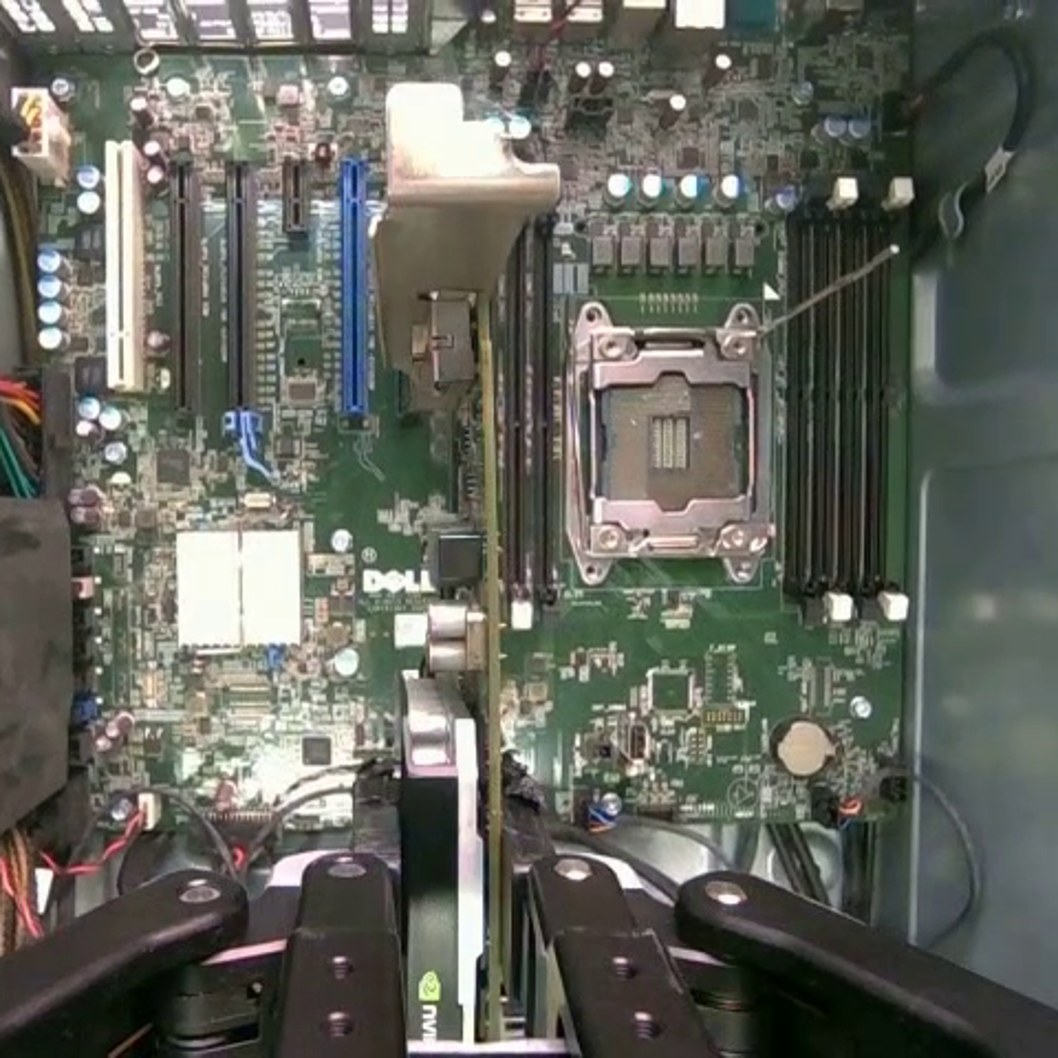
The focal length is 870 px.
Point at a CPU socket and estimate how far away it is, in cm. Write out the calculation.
Position in the image: (673, 441)
Endpoints: (666, 328), (669, 557)
Size in the image = √((669 − 666)² + (557 − 328)²) = 229 px
True size ≈ 8.4 cm
Distance = focal length × true size ÷ size in the image = 870 × 8.4 ÷ 229 = 31.9 cm
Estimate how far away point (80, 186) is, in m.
0.312
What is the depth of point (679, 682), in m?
0.325
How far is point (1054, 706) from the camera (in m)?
0.251
